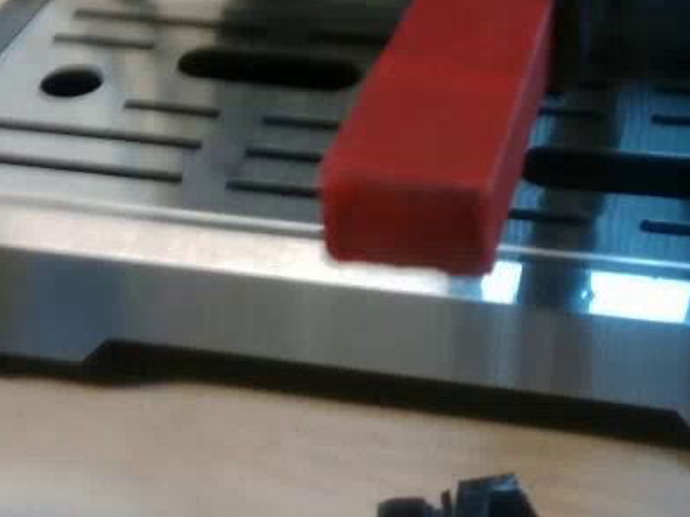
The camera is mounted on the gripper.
Query: how far the spot at [600, 239] from the spot at [370, 87]
Answer in metres.
Result: 0.14 metres
Query: depth of the spot at [434, 234]
Answer in metres.
Result: 0.13 metres
Query: For this image, determine the depth of the spot at [667, 347]. Answer in metres.
Result: 0.25 metres
Query: Along the viewing direction, how far away is the spot at [370, 87] (metres)?
Result: 0.14 metres
